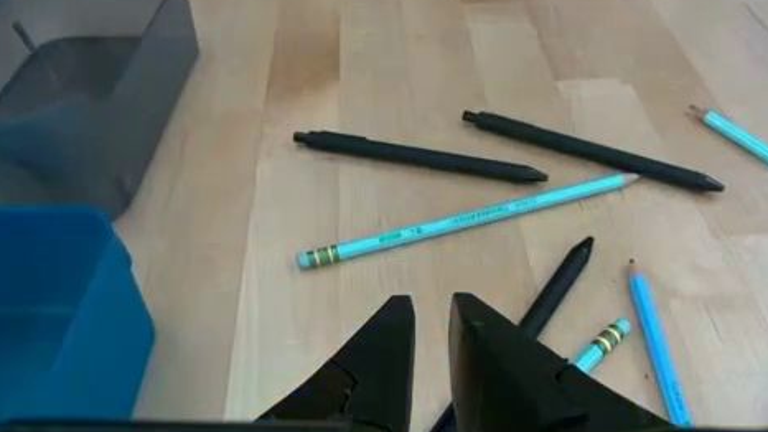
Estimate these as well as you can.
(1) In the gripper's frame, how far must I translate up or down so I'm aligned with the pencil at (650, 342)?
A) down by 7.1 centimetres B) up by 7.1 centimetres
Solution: A
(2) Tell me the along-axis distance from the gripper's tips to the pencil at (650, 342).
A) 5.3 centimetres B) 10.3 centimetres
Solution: B
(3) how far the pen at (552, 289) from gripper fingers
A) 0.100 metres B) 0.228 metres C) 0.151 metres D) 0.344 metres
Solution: C
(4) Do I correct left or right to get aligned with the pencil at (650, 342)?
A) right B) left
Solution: A
